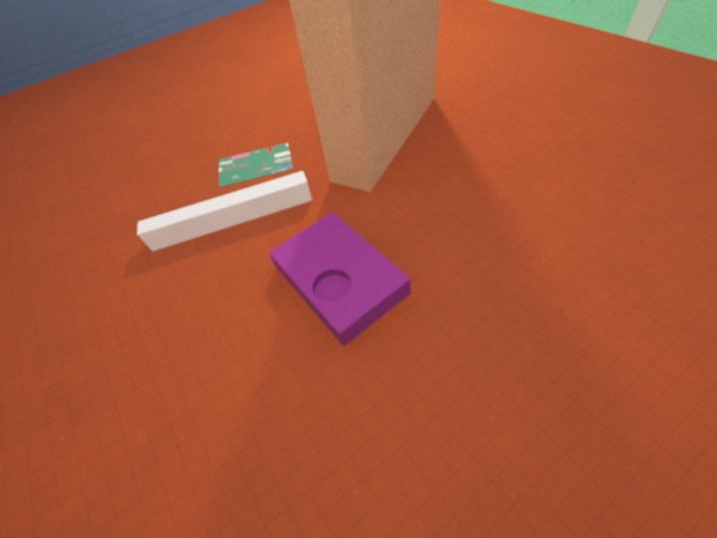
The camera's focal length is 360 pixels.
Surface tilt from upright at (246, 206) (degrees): 1 deg
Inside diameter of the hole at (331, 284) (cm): 3.1 cm
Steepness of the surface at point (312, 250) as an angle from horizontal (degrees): 0 deg
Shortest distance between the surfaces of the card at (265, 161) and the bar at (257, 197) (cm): 4.4 cm
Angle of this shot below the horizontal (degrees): 53 deg
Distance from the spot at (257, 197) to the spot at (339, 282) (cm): 13.1 cm
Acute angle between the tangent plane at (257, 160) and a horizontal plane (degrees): 0 deg
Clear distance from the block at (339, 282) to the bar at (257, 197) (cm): 5.1 cm
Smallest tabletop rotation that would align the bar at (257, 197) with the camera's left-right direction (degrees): 19 deg
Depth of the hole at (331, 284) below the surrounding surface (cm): 0.8 cm
